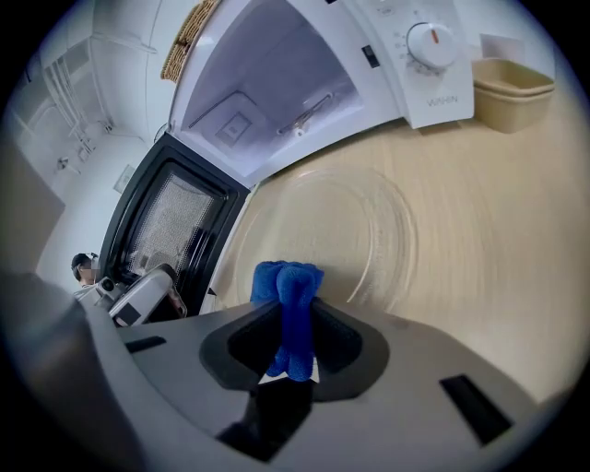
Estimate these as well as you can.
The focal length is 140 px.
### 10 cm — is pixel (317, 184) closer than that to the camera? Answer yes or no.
No.

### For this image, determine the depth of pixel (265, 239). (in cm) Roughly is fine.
I'd say 22 cm.

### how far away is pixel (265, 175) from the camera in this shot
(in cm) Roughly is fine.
It's 29 cm away.

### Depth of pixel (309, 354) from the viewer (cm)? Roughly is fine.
9 cm or so.

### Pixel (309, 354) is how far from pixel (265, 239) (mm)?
approx 166 mm

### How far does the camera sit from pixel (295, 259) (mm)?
Approximately 161 mm.

